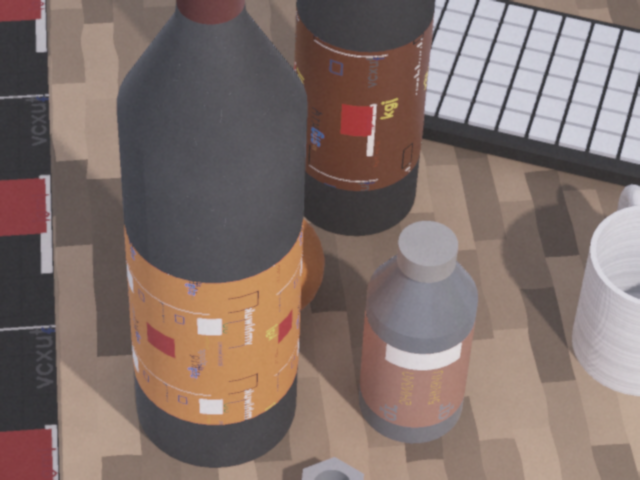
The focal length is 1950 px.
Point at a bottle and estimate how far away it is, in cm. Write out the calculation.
Position in the image: (417, 337)
Endpoints: (364, 326), (472, 337)
Apparent size = √((472 − 364)² + (337 − 326)²) = 109 px
True size ≈ 5.6 cm
Distance from the camera = focal length × true size ÷ apparent size = 1950 × 5.6 ÷ 109 = 100.2 cm
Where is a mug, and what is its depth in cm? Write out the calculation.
Position in the image: (607, 306)
Endpoints: (606, 218), (606, 386)
Apparent size = 386 − 218 = 168 px
True size ≈ 9.6 cm
Distance from the camera = focal length × true size ÷ apparent size = 1950 × 9.6 ÷ 168 = 111.4 cm
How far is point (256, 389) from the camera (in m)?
1.00
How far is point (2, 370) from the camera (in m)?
2.06
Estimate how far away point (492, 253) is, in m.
1.15
